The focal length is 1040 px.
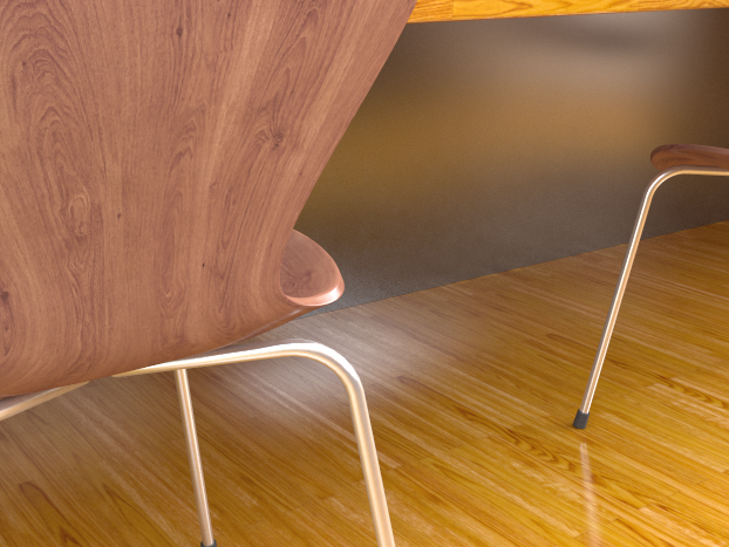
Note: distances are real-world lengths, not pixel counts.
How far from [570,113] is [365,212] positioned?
0.52m

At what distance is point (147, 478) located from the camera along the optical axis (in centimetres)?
126

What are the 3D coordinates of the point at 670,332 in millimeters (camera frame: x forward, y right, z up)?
(1769, 515, -98)

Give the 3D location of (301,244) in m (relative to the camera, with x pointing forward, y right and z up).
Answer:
(0.80, -0.05, 0.02)

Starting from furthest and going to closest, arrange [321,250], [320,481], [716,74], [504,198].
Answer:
[716,74] → [504,198] → [320,481] → [321,250]

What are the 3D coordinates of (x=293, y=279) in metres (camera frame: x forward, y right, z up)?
(0.76, -0.05, 0.00)

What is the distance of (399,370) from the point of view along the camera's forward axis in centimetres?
159

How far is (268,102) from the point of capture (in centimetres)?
59

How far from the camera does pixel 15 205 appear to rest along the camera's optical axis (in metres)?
0.53

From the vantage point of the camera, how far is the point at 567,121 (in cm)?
208

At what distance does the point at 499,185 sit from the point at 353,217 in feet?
1.15

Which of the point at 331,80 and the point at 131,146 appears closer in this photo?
the point at 131,146

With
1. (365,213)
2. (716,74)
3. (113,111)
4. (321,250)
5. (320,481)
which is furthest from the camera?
(716,74)

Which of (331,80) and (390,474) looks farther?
(390,474)

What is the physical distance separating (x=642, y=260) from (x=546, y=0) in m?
1.29

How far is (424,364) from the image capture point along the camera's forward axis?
1.61 m

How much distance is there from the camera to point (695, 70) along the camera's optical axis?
228cm

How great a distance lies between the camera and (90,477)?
1.25 m

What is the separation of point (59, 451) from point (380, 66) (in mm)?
862

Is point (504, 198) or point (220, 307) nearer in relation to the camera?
point (220, 307)

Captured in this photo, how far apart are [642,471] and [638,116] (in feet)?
3.60

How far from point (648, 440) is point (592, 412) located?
0.10 m

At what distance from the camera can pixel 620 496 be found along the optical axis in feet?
4.07
